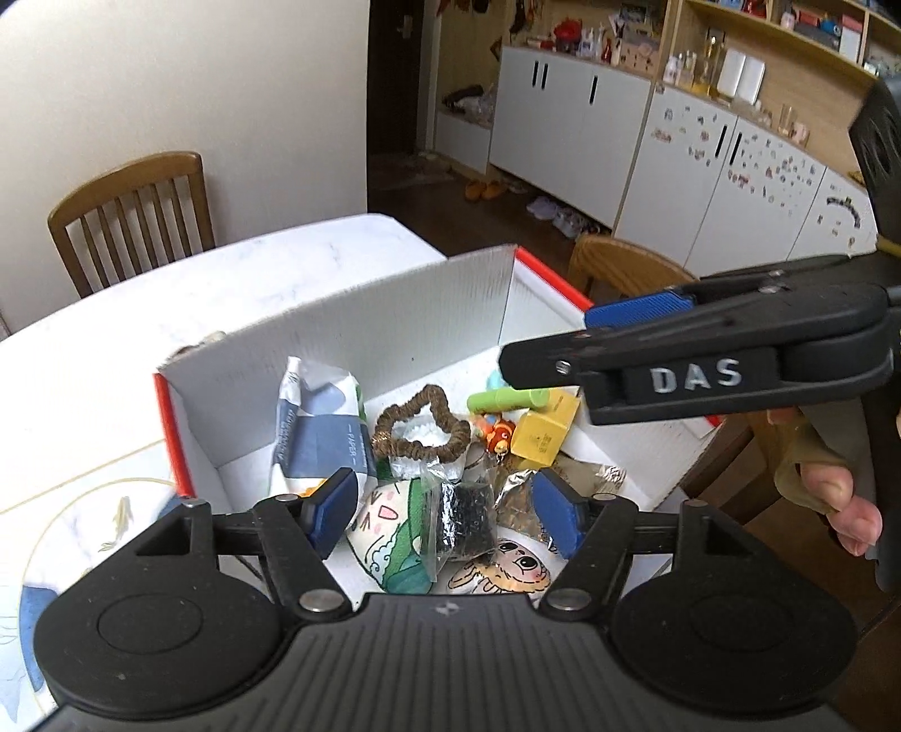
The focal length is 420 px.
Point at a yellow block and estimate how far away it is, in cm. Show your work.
Pixel: (539, 436)
Edges: (524, 415), (566, 435)
Size in the image = sqrt((566 - 524)^2 + (435 - 415)^2) = 47 px
True size: about 3.1 cm
Depth = focal length * true size / size in the image = 420 * 3.1 / 47 = 27.7 cm
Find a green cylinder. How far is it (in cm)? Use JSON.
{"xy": [502, 400], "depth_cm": 28.7}
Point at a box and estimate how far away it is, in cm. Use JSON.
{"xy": [436, 324], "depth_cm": 33.1}
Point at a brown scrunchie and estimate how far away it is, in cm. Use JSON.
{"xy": [386, 446], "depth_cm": 25.7}
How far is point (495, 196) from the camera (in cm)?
245.5
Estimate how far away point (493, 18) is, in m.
1.995
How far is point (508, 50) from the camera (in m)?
1.836
